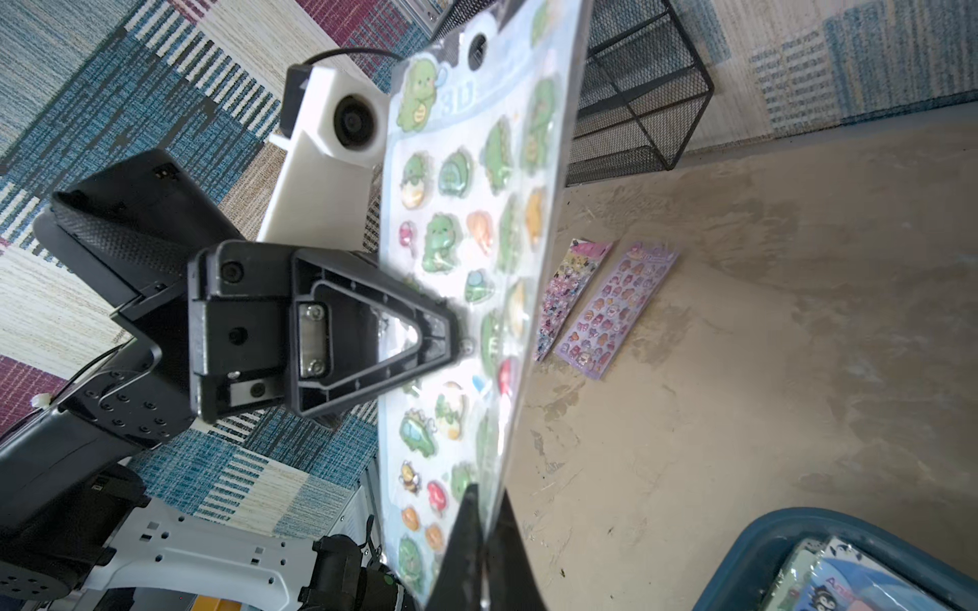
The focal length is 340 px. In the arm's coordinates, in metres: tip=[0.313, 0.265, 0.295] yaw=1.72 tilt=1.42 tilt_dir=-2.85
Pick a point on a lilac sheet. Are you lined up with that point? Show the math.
Lilac sheet: at (620, 309)
Going straight down, the gripper lands: below the image
Offset right in the image ≈ -0.006 m
Offset up in the image ≈ 0.332 m
Image right, in the arm's axes = (cos(yaw), sin(yaw)) = (cos(1.72), sin(1.72)) = (-0.149, 0.989)
Image up, in the arm's axes = (-sin(yaw), cos(yaw)) = (-0.989, -0.149)
Move = offset right × image right + offset up × image up = -0.006 × (-0.149, 0.989) + 0.332 × (-0.989, -0.149) = (-0.327, -0.055) m
Target = tip + move = (0.313, 0.265) + (-0.327, -0.055) = (-0.014, 0.210) m
Length of the move = √((-0.327)² + (-0.055)²) = 0.332 m
Lined up (within 0.02 m)? 0.332 ≥ 0.02, so no
